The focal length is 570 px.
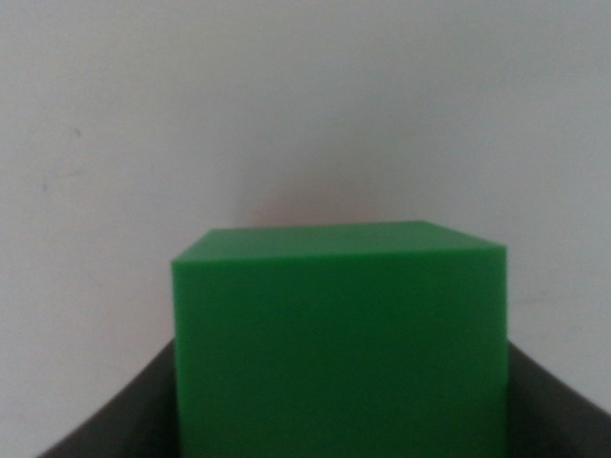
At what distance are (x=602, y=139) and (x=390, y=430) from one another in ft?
0.46

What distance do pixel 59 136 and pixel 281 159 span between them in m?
0.07

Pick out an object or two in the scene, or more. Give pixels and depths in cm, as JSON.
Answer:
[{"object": "green cube", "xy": [340, 333], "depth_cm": 10.4}]

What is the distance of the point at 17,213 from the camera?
7.31 inches

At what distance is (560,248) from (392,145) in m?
0.07

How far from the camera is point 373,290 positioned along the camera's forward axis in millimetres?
104

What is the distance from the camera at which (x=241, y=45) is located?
0.19m

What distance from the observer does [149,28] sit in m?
0.19

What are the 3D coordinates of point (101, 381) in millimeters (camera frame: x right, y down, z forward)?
(-65, 49, 188)

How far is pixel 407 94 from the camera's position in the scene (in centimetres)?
19.0

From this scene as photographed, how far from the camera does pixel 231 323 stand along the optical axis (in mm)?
104

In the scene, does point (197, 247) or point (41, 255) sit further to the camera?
point (41, 255)

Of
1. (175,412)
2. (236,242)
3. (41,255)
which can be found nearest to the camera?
(175,412)

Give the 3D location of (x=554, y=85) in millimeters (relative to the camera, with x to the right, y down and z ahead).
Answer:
(83, -48, 191)

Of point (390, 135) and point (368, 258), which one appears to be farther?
point (390, 135)

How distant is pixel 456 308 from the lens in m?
0.10

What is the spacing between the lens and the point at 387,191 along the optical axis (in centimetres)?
19.0

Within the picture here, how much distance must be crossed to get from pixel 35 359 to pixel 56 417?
20 mm
